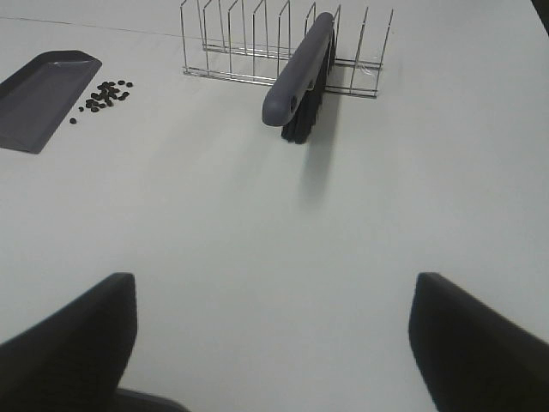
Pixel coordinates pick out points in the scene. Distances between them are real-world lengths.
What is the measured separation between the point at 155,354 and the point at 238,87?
1.343 feet

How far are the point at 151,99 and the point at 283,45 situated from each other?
0.825ft

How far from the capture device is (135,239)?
44.3 cm

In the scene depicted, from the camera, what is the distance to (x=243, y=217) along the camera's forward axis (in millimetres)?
466

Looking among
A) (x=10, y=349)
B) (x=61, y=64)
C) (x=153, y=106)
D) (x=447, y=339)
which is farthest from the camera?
(x=61, y=64)

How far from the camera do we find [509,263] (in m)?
0.43

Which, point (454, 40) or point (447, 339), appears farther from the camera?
point (454, 40)

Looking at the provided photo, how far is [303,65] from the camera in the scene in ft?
1.48

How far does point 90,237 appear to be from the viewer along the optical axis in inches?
17.53

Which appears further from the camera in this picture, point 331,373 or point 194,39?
point 194,39

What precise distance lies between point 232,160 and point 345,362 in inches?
10.73

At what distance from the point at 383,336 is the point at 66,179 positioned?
0.39 metres

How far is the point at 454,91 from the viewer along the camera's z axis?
63.8 cm

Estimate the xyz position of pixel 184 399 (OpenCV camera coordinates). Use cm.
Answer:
(-7.1, 16.4, 34.0)

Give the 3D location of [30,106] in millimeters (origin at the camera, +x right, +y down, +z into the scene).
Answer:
(-339, -118, 601)

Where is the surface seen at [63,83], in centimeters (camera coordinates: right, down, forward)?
(-31.2, -15.8, 64.0)

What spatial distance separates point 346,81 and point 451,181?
238mm

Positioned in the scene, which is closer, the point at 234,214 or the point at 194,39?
the point at 234,214

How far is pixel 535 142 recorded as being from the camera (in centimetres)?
55.8

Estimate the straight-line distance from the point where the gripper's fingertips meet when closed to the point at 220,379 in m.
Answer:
0.26

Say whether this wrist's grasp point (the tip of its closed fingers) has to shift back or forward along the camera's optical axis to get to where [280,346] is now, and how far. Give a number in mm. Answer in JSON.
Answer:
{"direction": "forward", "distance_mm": 249}

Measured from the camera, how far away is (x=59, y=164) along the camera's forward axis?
522 mm

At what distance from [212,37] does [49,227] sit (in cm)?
44.0

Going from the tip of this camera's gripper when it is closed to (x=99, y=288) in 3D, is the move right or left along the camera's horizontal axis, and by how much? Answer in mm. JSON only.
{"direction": "left", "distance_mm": 42}

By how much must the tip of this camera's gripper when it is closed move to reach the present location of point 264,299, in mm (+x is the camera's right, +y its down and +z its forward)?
(-10, 70, 278)

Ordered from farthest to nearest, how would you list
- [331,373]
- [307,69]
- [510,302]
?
[307,69] > [510,302] > [331,373]

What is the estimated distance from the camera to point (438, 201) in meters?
0.49
